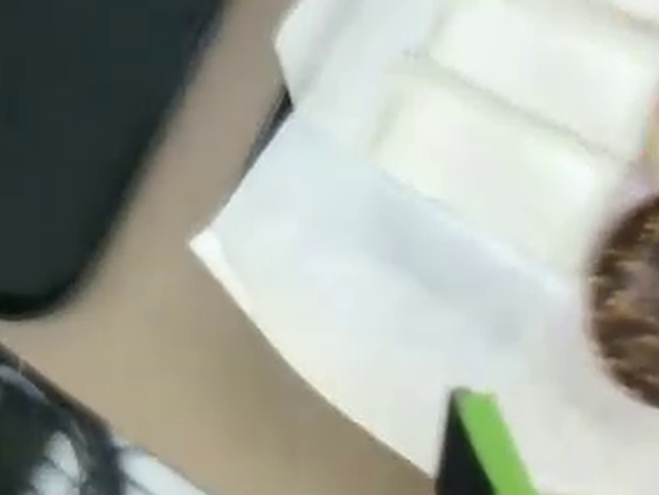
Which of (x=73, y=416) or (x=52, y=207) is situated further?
(x=73, y=416)

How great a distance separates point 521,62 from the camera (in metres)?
0.35

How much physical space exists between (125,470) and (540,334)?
1.189 ft

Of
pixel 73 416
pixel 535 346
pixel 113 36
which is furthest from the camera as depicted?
pixel 73 416

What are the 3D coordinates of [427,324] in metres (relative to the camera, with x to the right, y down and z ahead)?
(0.044, 0.035, 0.378)

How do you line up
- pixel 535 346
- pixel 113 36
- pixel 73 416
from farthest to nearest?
pixel 73 416, pixel 113 36, pixel 535 346

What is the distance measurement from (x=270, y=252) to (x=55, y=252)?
5.46 inches

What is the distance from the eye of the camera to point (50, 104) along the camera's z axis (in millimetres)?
454

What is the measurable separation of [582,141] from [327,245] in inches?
4.85

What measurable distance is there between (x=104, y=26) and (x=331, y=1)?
14.4 cm

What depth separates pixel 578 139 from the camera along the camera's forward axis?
33.5 centimetres

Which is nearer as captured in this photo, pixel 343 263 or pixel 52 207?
pixel 343 263

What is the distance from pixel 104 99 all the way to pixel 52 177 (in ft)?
0.17

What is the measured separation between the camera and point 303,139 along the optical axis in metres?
0.39

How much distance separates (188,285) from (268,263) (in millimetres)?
68

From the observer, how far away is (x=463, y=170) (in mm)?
354

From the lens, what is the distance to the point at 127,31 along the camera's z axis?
1.448ft

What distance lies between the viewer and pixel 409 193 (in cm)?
38.3

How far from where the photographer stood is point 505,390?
1.229 feet

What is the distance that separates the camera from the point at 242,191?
39.4cm

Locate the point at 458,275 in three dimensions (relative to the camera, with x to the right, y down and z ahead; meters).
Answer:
(0.058, 0.013, 0.379)

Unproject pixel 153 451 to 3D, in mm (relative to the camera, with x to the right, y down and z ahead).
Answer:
(-91, 110, 440)
